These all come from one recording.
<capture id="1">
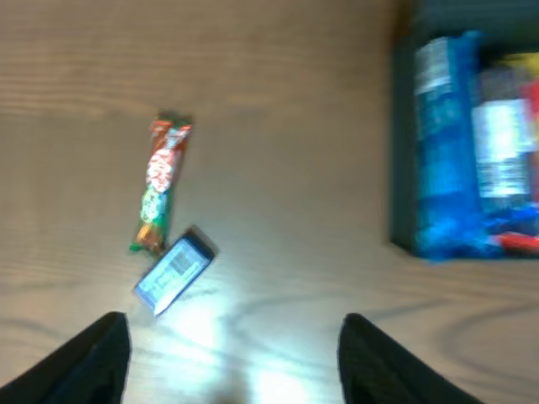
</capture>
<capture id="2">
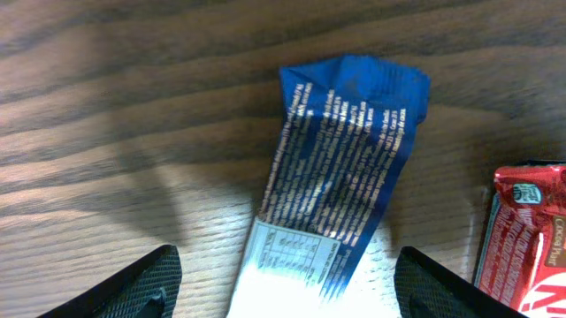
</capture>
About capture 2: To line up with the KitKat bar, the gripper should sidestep right.
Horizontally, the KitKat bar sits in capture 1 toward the left.
